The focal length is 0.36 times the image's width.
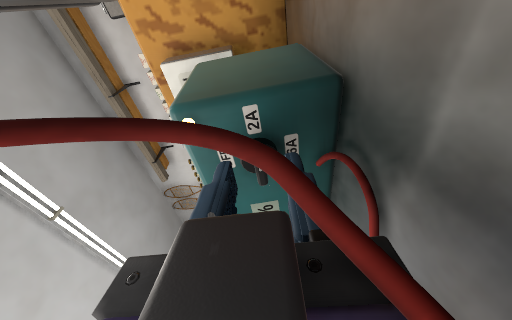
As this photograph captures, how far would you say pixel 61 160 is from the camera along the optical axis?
1.651 meters

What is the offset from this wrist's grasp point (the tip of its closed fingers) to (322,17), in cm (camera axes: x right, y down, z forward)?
(5.5, -13.4, 1.6)

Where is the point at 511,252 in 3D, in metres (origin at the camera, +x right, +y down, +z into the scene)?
(0.078, 0.028, 0.061)

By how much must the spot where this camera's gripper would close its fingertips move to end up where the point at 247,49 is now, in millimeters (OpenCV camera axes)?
(-18, -196, 180)

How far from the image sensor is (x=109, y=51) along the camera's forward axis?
1840 mm

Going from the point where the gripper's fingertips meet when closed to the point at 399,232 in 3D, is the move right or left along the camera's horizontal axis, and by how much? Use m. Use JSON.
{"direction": "right", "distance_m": 0.080}

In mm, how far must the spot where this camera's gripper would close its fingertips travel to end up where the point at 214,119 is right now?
55

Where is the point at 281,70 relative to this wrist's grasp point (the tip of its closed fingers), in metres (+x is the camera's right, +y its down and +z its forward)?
(0.019, -0.088, 0.016)

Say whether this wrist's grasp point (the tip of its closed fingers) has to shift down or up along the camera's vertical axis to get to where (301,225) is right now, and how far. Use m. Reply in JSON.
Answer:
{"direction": "down", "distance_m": 0.020}

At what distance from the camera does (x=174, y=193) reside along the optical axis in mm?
3039

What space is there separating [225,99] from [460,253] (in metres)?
0.151

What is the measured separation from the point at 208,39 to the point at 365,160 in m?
0.310

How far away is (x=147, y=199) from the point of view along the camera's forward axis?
2690 millimetres

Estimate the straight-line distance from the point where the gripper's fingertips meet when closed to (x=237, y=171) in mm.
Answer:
43

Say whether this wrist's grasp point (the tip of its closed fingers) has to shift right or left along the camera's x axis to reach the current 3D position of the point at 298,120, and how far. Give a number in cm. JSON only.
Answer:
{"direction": "right", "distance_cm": 3.2}

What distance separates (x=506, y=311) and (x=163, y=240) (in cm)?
336.0

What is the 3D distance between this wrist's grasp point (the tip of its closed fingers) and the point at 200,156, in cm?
5.9

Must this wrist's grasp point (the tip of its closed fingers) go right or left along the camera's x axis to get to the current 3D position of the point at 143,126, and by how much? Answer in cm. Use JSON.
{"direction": "left", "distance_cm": 3.1}

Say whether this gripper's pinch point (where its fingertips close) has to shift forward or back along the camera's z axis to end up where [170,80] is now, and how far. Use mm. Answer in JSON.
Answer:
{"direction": "forward", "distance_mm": 165}

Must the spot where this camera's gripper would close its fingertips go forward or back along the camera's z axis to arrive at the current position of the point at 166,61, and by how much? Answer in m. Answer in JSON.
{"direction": "forward", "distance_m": 0.154}
